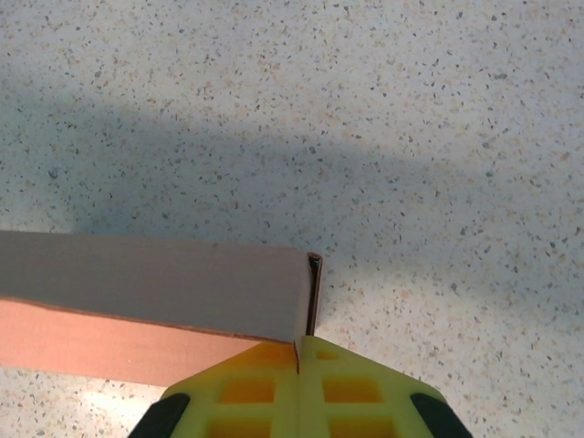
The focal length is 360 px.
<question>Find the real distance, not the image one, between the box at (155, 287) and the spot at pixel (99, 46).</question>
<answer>They're about 222mm apart.</answer>
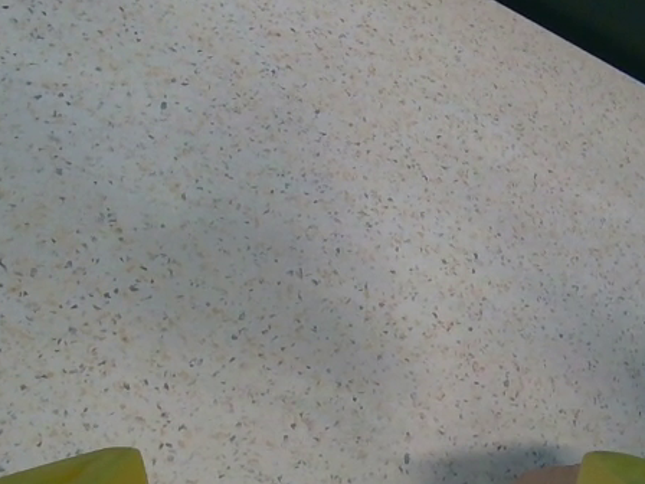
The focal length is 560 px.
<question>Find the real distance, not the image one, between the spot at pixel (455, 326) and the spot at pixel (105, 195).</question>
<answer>They're about 208mm apart.</answer>
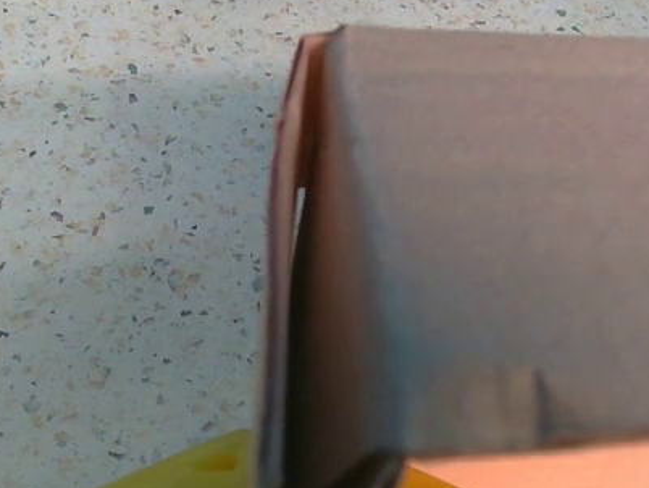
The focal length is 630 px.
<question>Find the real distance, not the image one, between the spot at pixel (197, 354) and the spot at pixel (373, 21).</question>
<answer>They're about 140mm apart.</answer>
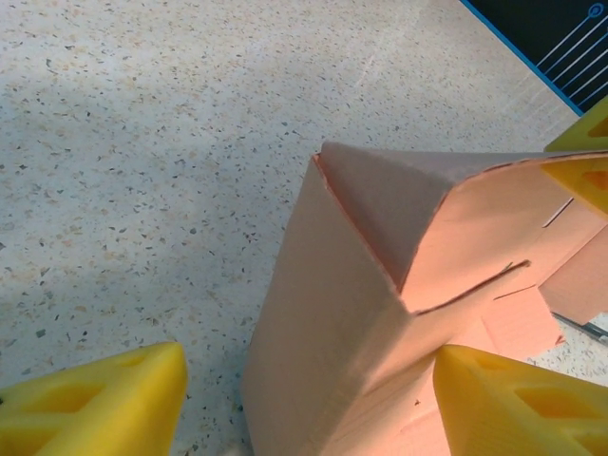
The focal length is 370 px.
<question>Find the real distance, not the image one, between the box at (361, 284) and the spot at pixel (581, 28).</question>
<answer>They're about 704mm apart.</answer>
